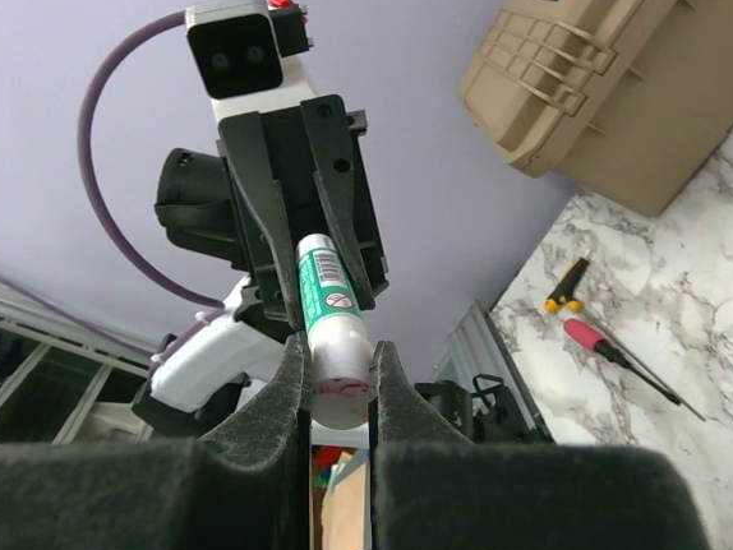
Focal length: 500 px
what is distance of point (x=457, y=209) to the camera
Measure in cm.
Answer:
It's 75.2 cm away.
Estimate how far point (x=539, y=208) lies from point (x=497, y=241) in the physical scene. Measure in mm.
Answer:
Roughly 80 mm in a straight line.
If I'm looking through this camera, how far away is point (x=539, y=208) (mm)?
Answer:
754 mm from the camera.
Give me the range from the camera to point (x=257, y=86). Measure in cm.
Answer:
Depth: 26.8 cm.
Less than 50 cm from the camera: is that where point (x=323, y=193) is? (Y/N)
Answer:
Y
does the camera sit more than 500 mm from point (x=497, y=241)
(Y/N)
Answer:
Y
